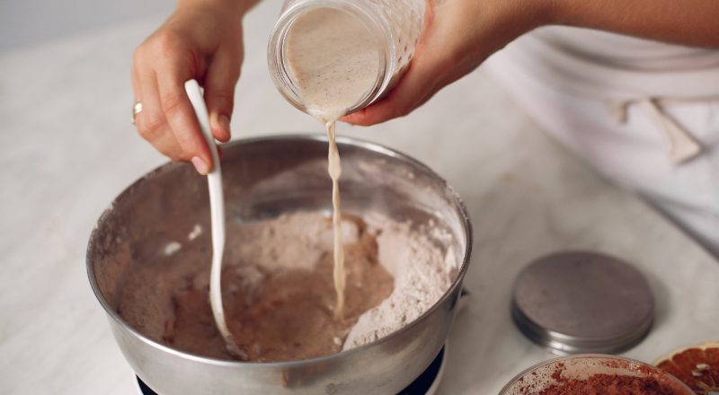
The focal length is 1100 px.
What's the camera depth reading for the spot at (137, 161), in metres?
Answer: The depth is 0.865 metres.
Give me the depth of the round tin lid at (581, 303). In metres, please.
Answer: About 0.694 metres.
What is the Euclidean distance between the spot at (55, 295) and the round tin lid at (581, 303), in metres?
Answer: Just about 0.346 metres.
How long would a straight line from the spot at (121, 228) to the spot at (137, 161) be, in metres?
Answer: Around 0.173 metres, point to point.
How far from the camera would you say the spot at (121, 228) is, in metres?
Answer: Roughly 0.701 metres from the viewpoint.
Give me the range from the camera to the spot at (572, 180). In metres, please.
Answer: 0.827 metres or so.
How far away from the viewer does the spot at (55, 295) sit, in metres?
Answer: Somewhere near 0.736 metres.
